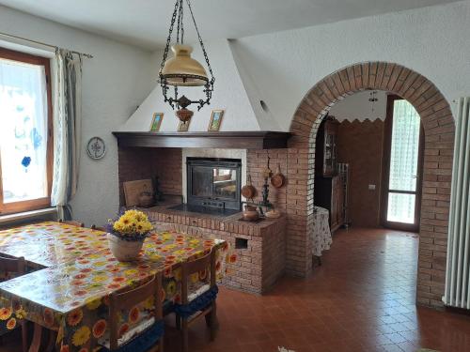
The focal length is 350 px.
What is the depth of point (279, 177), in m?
4.793
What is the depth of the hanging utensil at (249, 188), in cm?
501.4
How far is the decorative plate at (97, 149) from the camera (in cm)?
506.4
